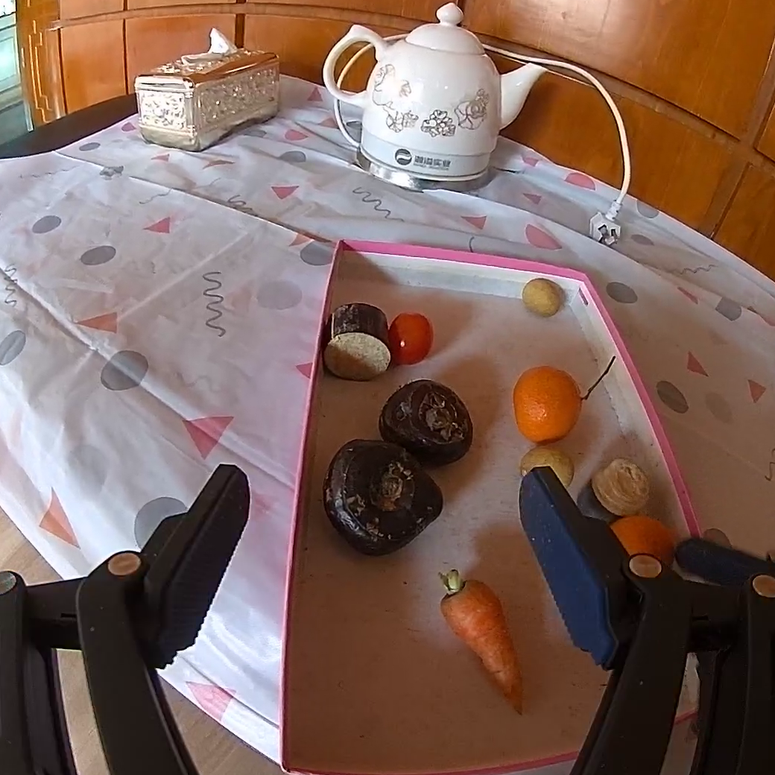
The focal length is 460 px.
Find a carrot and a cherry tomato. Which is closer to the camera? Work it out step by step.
Carrot: at (484, 635), depth ≈ 14.4 cm
Cherry tomato: at (411, 338), depth ≈ 24.8 cm
Comparison: 14.4 < 24.8
Closer to the camera: carrot
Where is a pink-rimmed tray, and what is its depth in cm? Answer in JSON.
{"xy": [313, 425], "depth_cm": 20.4}
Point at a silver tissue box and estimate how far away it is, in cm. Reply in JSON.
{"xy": [209, 97], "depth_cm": 44.3}
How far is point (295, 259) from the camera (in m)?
0.329
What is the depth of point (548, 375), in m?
0.218
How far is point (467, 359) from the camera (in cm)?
27.1
